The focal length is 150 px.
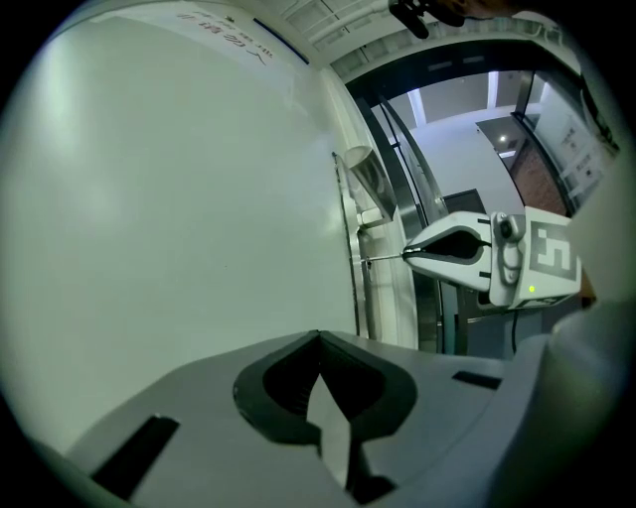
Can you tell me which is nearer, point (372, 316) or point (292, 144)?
point (292, 144)

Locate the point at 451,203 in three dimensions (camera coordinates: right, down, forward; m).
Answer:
(2.761, -1.029, 2.356)

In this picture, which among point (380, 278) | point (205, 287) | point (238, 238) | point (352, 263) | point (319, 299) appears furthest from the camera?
point (380, 278)

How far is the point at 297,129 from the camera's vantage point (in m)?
0.164

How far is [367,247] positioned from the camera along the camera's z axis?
0.220 meters

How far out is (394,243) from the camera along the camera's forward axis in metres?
0.269

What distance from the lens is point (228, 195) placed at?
0.267ft

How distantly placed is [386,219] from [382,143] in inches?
25.78

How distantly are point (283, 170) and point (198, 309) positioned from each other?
0.419ft

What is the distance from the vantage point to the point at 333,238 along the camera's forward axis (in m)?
0.170

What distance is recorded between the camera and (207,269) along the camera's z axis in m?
0.066

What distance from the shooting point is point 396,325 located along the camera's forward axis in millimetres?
219

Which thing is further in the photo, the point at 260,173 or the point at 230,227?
the point at 260,173

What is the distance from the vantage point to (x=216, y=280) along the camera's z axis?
0.068 m

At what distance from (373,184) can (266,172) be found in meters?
0.096

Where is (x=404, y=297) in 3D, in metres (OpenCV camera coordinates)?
(0.169, 0.082, 0.256)

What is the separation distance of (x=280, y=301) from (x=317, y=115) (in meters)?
0.331
